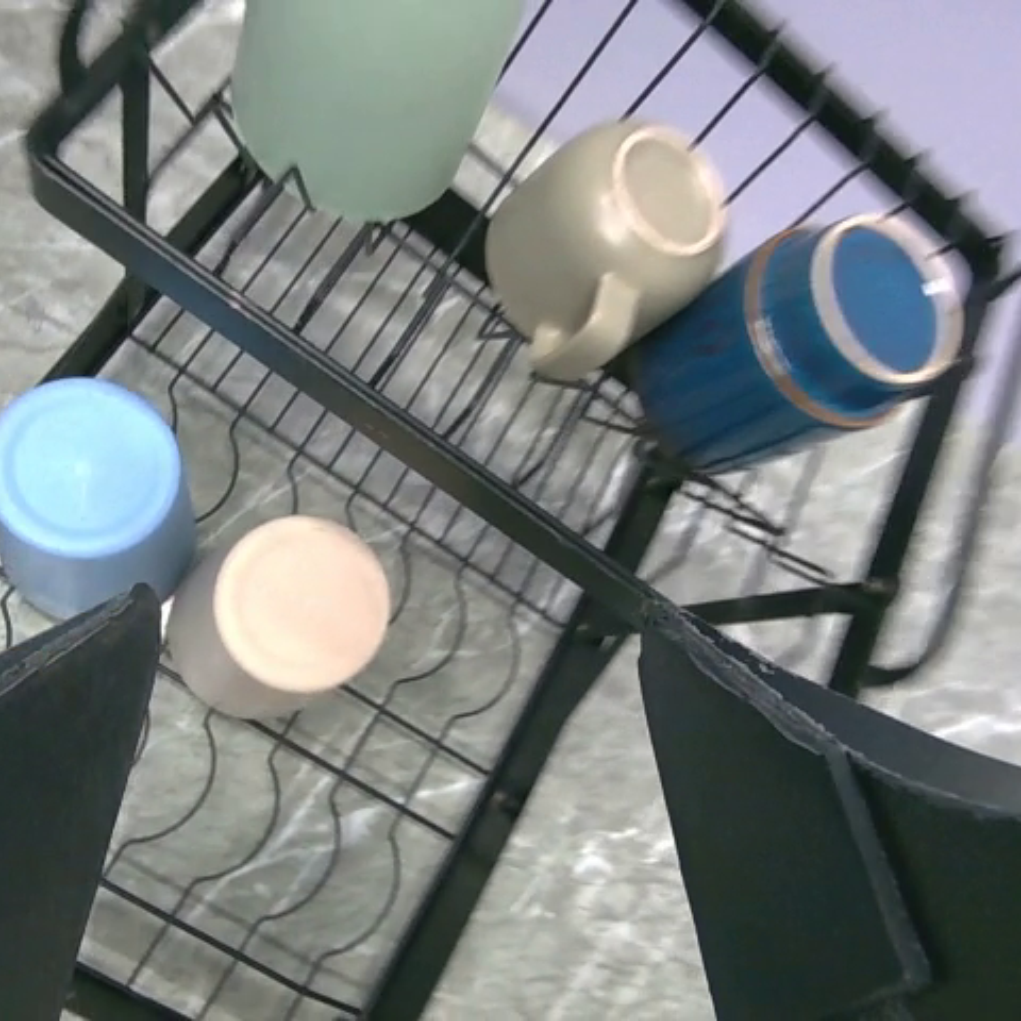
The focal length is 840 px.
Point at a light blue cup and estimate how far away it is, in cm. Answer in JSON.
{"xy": [81, 466], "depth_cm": 26.7}
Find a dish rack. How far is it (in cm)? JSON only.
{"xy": [332, 366], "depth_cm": 20.1}
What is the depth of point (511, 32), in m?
0.216
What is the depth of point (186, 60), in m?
0.475
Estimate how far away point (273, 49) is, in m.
0.217
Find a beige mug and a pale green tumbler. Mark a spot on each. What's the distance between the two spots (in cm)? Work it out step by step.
Beige mug: at (607, 243), depth ≈ 23.8 cm
Pale green tumbler: at (360, 96), depth ≈ 21.6 cm
Difference across the image ≈ 7.6 cm
Depth difference = 23.8 - 21.6 = 2.2 cm
Total distance = √(difference across the image² + depth difference²) = √(7.6² + 2.2²) = 7.9 cm
